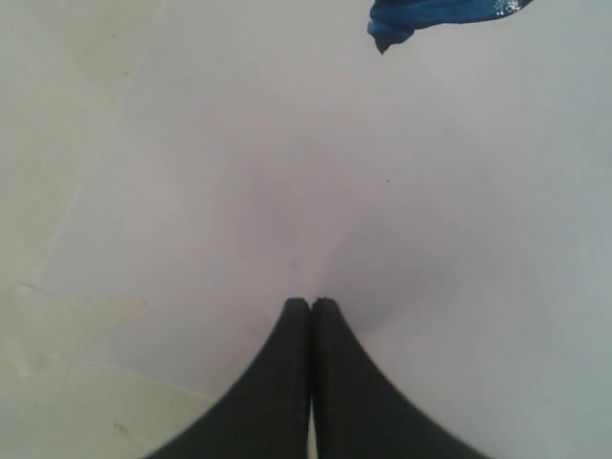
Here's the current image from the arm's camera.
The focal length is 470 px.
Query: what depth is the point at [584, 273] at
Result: 16.9 cm
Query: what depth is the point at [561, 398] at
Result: 15.8 cm
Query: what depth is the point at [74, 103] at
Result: 12.5 cm
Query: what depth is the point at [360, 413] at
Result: 7.0 cm
